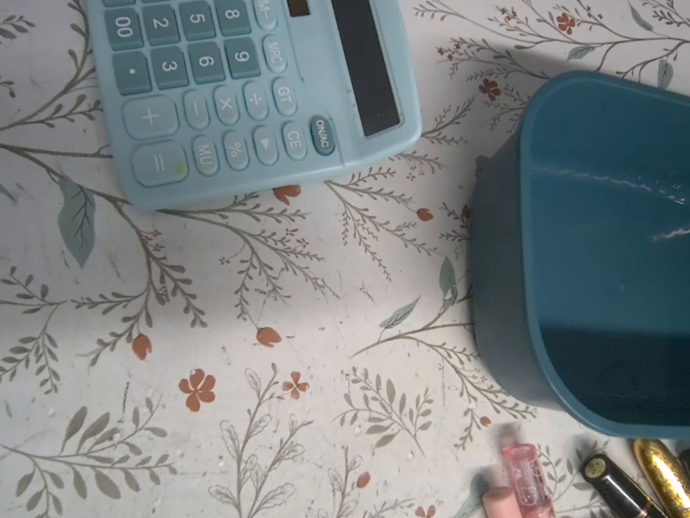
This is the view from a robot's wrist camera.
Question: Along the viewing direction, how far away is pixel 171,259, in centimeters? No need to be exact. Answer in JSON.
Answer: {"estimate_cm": 21}

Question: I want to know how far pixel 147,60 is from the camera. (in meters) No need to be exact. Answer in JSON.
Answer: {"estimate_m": 0.22}

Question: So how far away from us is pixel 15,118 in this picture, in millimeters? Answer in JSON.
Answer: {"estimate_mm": 209}

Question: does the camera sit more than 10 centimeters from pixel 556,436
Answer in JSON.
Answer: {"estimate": true}

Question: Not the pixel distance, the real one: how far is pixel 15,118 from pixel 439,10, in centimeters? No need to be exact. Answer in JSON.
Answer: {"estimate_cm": 24}

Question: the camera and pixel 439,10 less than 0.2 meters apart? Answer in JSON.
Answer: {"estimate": false}

